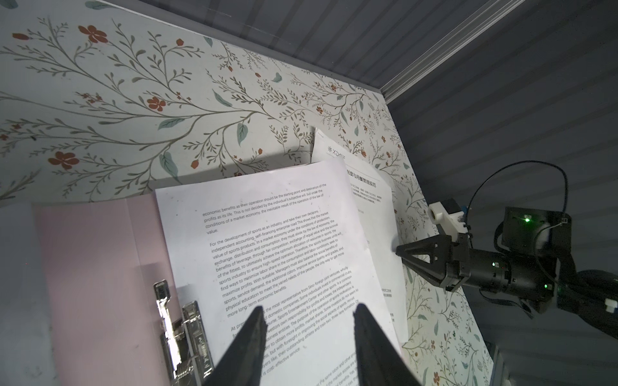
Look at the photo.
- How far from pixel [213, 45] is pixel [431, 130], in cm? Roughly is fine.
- 58 cm
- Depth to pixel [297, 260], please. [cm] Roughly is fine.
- 24 cm
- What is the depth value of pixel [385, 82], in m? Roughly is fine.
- 0.66 m
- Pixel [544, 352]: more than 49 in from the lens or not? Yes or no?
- no
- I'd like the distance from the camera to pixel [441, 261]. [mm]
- 347 mm
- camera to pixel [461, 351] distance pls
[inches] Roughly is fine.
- 18 in
